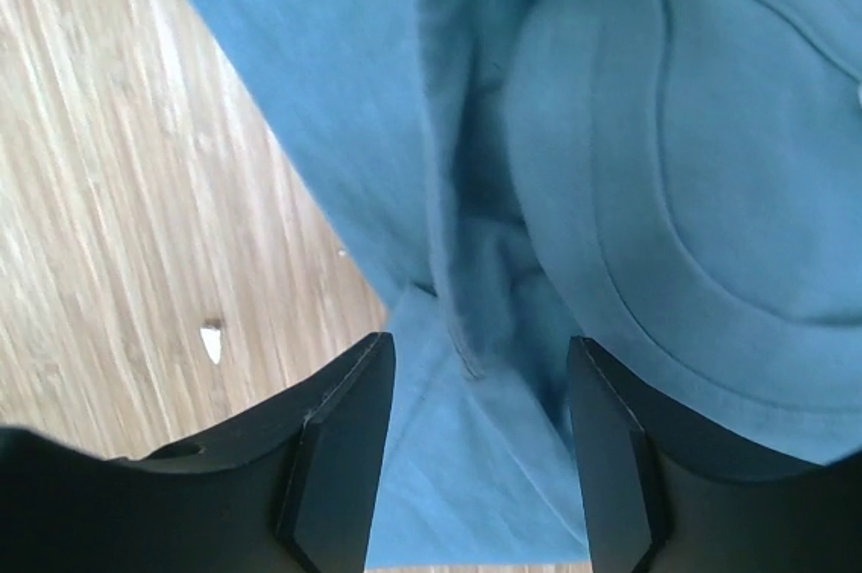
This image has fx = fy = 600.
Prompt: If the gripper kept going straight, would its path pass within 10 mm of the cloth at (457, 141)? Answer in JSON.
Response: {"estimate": false}

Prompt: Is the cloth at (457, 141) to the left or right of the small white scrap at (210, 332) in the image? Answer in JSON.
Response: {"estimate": "right"}

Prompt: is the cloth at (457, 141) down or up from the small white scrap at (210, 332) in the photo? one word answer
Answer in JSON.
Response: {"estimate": "up"}

